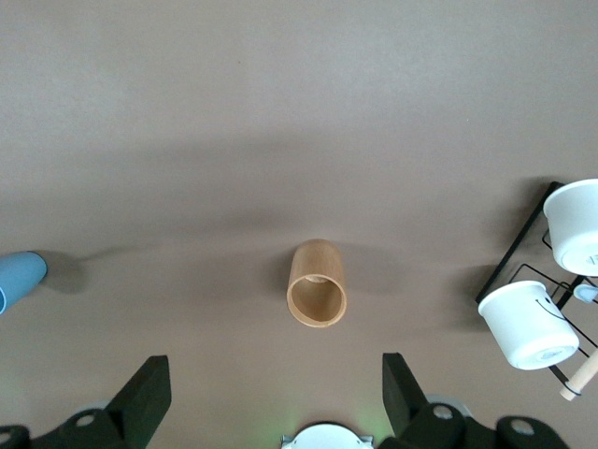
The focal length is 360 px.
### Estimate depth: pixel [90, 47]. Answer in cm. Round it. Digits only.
51

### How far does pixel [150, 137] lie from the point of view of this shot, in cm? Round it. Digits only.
55

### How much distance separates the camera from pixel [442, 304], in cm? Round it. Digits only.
61

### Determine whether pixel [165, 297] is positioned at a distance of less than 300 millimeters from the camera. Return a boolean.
false

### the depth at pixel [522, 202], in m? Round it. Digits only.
0.55

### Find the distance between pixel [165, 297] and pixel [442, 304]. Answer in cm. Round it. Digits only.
48

